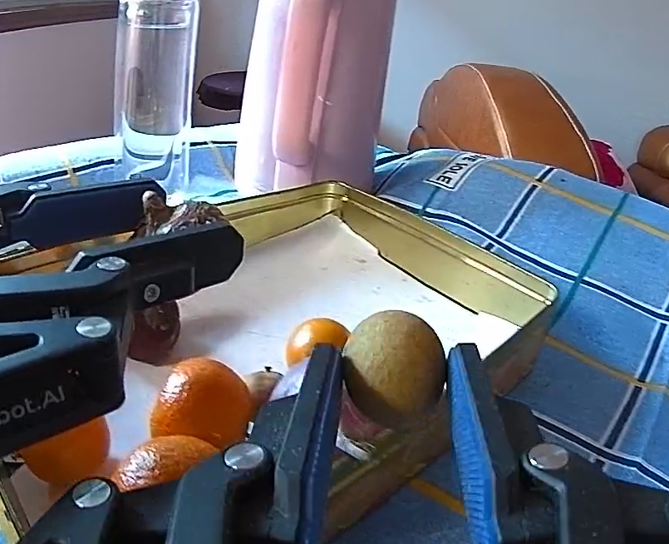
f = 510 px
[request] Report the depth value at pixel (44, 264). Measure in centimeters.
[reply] 22.1
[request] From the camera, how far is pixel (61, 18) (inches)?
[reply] 53.1
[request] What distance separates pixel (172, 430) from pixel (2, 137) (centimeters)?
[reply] 153.5
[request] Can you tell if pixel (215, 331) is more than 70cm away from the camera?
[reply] no
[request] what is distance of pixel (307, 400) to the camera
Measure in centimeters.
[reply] 9.6
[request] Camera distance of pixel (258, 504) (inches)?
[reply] 3.0
